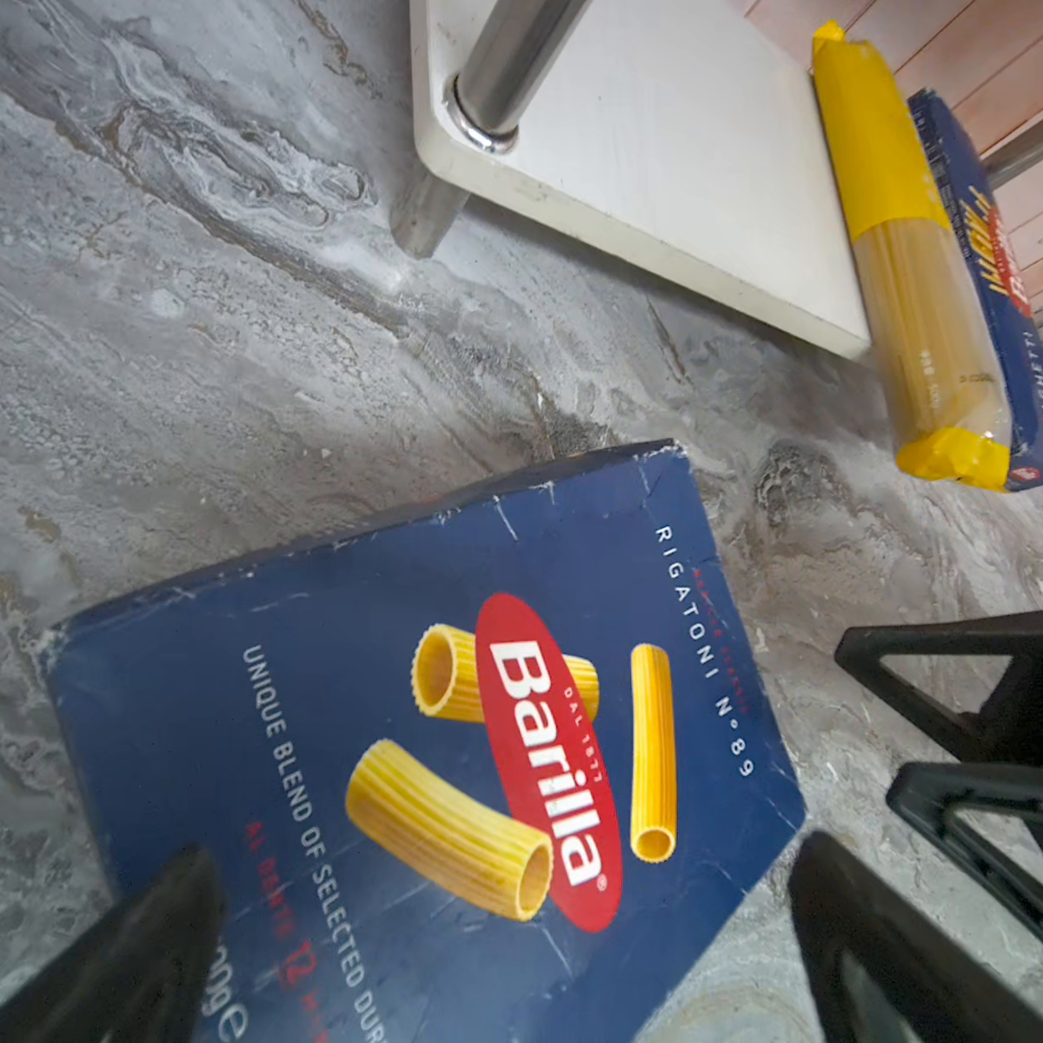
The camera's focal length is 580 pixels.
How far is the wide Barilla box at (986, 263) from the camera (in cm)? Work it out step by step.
Actual size ≈ 26.3 cm
Opposite edges: (948, 107), (1042, 484)
Size in the image = √((1042 − 948)² + (484 − 107)²) = 389 px
Depth = focal length × actual size ÷ size in the image = 580 × 26.3 ÷ 389 = 39.2 cm
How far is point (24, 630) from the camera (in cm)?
16.3
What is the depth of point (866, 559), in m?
0.411
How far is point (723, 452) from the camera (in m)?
0.351
